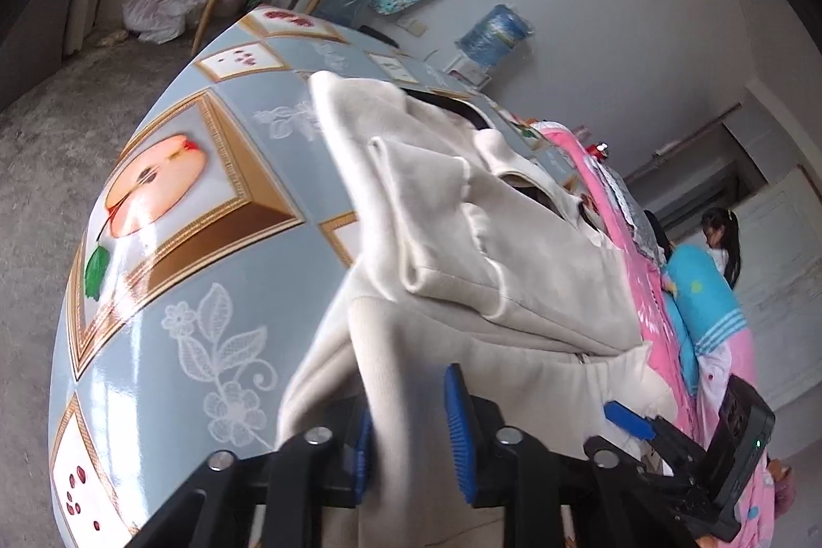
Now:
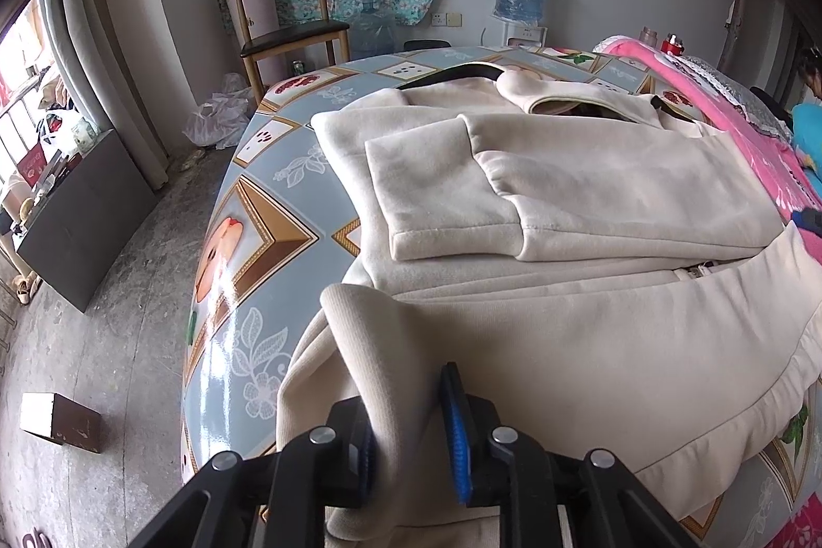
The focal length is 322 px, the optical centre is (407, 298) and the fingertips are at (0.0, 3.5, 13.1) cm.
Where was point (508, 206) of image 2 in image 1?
[491, 270]
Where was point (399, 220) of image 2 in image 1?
[429, 255]
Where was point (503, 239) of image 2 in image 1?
[489, 301]
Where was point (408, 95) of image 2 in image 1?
[409, 103]
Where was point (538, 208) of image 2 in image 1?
[513, 281]
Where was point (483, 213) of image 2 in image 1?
[480, 271]
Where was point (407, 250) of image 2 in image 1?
[430, 288]
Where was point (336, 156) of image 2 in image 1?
[336, 132]
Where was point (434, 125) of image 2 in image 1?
[441, 156]
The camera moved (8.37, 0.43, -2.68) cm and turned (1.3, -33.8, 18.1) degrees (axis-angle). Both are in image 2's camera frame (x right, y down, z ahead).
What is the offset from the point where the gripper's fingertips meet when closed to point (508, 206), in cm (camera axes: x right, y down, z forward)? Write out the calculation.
In image 1: (491, 270)
Lens distortion: small
With the camera's turn undone = (491, 270) rotated by (-1.3, 33.8, -18.1) degrees = (743, 192)
Shift in x = 743 - 508 = 235 px
Pixels from centre = 743 - 407 = 336 px
Depth = (focal length * move right - pixels from centre * move ahead) / shift = (322 * 8.37 - 336 * (-2.68)) / 235 = (2695.14 - (-900.48)) / 235 = 3595.62 / 235 = 15.3 cm
Right of the camera: about 5.1 cm
Down from the camera: about -4.7 cm
Offset = (right, down, depth) - fingertips = (5.1, -4.7, 15.3) - (0.0, 3.5, 13.1) = (5.1, -8.2, 2.2) cm
Between the fingers? no
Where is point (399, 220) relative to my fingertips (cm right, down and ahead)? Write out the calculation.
In image 1: (429, 255)
Lens distortion: small
With the camera's turn undone = (429, 255) rotated by (-1.3, 33.8, -18.1) degrees = (632, 212)
Shift in x = 632 - 399 = 233 px
Pixels from centre = 632 - 407 = 225 px
Depth = (focal length * move right - pixels from centre * move ahead) / shift = (322 * 8.37 - 225 * (-2.68)) / 233 = (2695.14 - (-603)) / 233 = 3298.14 / 233 = 14.2 cm
Right of the camera = (x - centre x) * depth / focal length = (399 - 407) * 14.2 / 322 = -0.4 cm
Down from the camera = (y - centre y) * depth / focal length = (220 - 298) * 14.2 / 322 = -3.4 cm
Offset = (right, down, depth) - fingertips = (-0.4, -3.4, 14.2) - (0.0, 3.5, 13.1) = (-0.4, -6.9, 1.1) cm
Between the fingers? no
